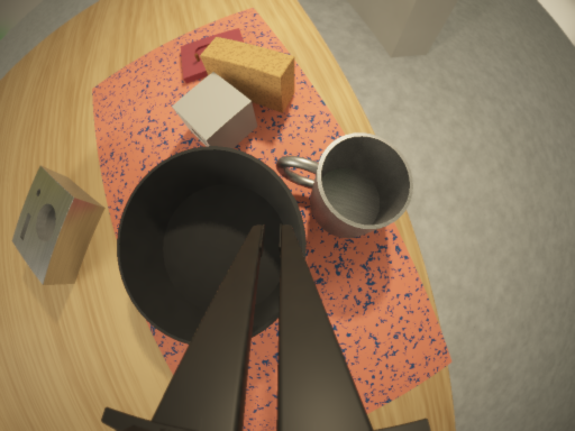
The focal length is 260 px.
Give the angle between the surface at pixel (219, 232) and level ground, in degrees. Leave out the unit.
0
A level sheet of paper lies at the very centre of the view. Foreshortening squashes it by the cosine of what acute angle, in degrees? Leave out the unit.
10
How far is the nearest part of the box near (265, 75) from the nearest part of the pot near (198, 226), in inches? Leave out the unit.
3.3
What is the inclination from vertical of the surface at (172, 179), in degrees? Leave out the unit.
10
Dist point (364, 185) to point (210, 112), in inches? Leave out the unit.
6.9
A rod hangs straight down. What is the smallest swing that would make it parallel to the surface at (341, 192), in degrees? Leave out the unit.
90
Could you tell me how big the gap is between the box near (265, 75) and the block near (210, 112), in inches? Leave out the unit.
0.3
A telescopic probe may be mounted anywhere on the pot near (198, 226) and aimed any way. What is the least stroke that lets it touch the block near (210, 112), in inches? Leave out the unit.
0.6
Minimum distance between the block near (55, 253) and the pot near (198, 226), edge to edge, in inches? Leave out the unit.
3.4
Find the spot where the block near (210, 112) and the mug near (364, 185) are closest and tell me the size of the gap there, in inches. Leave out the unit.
2.5
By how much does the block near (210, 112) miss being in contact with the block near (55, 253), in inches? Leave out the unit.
5.8
